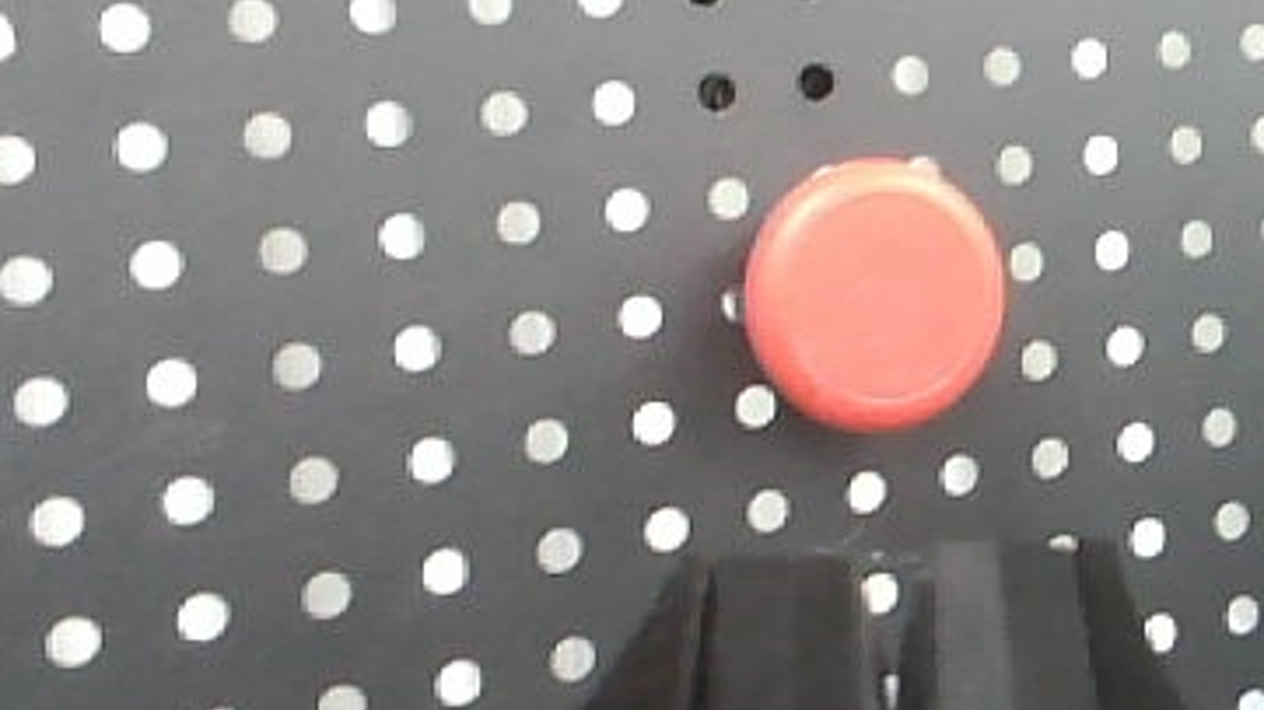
the red button aperture needed (cm)	3.8
